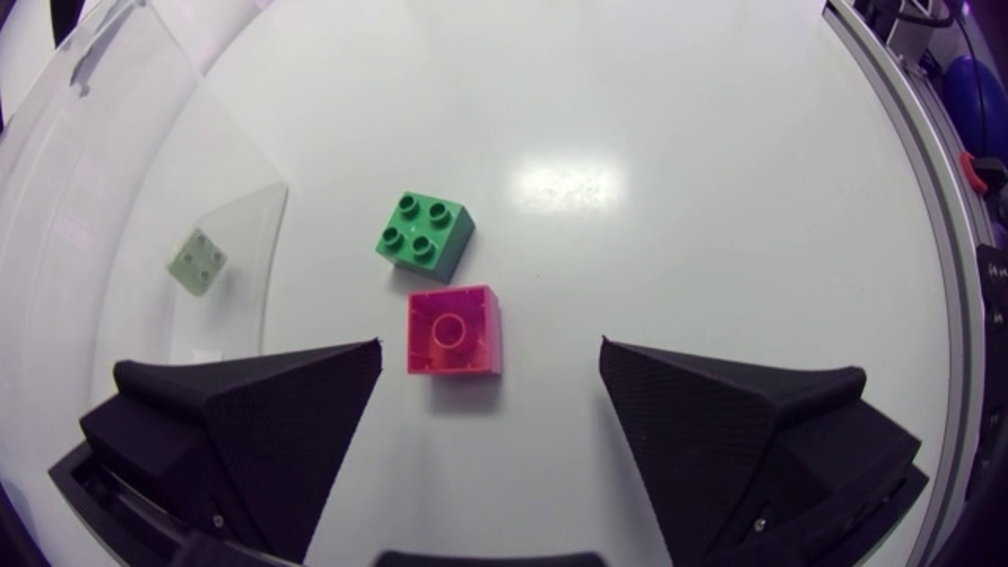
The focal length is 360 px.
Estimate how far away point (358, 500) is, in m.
0.13
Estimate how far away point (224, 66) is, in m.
0.39
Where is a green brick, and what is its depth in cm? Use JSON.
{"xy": [429, 230], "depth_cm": 14.9}
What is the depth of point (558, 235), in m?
0.15
